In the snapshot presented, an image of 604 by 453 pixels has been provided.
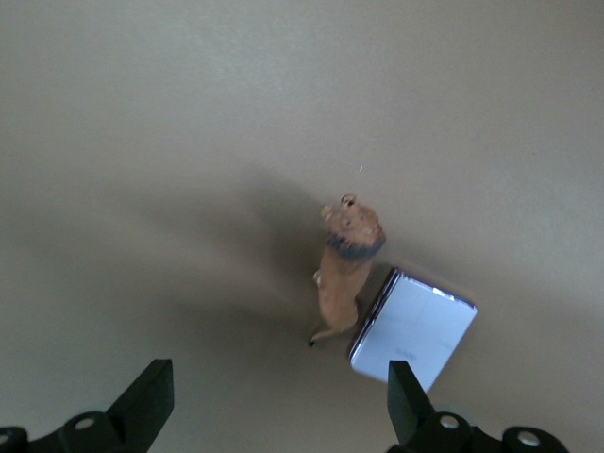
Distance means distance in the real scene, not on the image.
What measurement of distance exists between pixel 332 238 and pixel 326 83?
111mm

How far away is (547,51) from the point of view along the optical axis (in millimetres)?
253

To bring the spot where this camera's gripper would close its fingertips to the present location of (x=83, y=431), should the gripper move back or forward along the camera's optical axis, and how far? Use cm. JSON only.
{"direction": "back", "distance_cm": 6.4}

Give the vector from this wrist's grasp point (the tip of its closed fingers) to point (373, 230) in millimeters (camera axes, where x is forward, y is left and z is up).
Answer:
(45, -49, 62)

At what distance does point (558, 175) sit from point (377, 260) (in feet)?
0.496

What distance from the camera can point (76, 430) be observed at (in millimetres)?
100

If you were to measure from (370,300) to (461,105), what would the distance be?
16.1 cm

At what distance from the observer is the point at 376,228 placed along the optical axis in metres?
0.210

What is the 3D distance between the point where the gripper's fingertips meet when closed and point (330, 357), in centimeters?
15.0

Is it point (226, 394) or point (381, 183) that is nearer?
point (381, 183)

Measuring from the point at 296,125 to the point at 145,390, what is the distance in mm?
191

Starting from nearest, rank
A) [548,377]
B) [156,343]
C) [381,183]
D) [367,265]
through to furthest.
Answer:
[367,265], [381,183], [156,343], [548,377]

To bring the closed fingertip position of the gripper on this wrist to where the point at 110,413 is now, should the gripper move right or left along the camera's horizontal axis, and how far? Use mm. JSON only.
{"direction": "left", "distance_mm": 51}

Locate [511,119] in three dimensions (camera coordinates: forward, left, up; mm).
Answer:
(263, -150, 81)

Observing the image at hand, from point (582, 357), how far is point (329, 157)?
0.285 metres

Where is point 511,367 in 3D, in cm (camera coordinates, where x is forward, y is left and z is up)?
(31.7, -18.1, -12.0)

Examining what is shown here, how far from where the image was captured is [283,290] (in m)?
0.288

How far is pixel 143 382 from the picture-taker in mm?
128

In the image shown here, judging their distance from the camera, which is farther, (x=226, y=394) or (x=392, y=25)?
(x=226, y=394)

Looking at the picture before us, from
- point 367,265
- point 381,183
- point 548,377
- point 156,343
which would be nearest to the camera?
point 367,265

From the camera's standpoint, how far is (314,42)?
0.245 metres

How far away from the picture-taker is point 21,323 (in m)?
0.282

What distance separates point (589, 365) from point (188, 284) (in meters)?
0.353

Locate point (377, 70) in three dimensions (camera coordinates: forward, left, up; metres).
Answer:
(0.251, -0.050, 0.111)

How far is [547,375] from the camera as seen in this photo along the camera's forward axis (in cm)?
32.1

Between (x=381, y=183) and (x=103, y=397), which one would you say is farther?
(x=103, y=397)

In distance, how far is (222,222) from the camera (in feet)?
0.892
